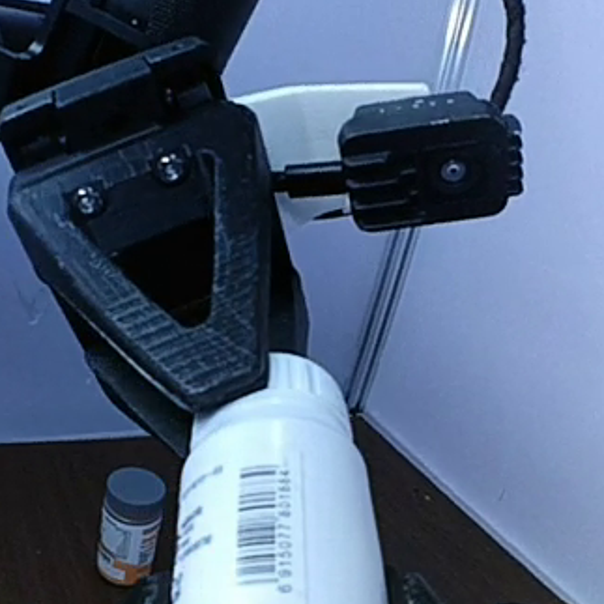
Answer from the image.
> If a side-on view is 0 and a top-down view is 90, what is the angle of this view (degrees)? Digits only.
19
